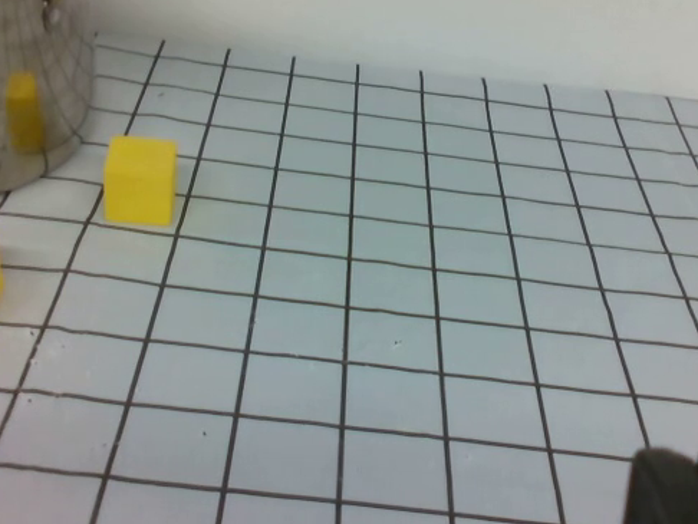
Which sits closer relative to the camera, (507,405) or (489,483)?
(489,483)

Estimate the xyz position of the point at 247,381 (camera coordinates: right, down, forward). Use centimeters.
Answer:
(-5.2, 6.1, 44.2)

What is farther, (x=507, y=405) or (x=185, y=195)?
(x=185, y=195)

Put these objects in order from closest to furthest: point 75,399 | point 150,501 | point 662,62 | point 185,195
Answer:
point 150,501 → point 75,399 → point 185,195 → point 662,62

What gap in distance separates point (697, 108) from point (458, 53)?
21.1cm

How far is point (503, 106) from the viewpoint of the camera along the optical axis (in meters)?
0.709

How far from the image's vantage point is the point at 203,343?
1.500ft

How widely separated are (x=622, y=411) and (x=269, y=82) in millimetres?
374

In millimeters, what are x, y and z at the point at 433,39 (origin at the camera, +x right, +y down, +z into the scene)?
(70, -185, 731)

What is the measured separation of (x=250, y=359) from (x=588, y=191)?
11.87 inches

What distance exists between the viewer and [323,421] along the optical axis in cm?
42.8

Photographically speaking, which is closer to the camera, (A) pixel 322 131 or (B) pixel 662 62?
(A) pixel 322 131

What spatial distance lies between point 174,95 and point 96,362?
10.76 inches

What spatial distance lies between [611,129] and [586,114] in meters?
0.026

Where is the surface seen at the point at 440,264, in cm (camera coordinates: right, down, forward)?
(5.7, 0.2, 53.9)

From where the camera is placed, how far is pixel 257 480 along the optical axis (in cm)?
39.6

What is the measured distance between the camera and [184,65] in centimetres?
68.2

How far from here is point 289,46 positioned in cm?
73.6

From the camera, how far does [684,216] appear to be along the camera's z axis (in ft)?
2.043

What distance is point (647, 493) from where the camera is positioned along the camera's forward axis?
4.18 inches

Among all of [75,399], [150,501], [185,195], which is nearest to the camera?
[150,501]

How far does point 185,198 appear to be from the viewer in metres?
0.554

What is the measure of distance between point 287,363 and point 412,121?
28.1 centimetres
